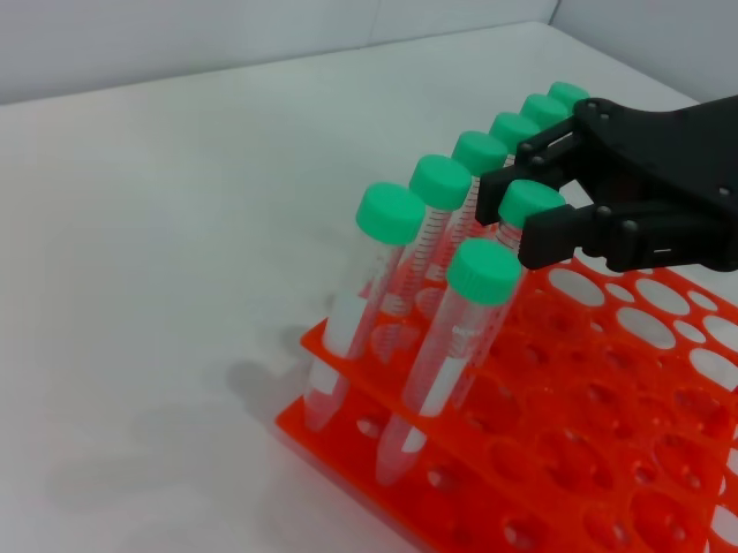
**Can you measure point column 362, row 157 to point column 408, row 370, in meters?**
0.258m.

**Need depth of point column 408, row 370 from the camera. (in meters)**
0.250m.

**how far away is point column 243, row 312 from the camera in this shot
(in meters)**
0.326m.

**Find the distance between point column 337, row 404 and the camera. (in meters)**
0.266m.

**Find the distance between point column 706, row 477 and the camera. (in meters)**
0.283m.

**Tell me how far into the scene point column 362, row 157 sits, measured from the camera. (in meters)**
0.480m.

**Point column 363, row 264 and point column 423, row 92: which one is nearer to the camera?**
Point column 363, row 264.

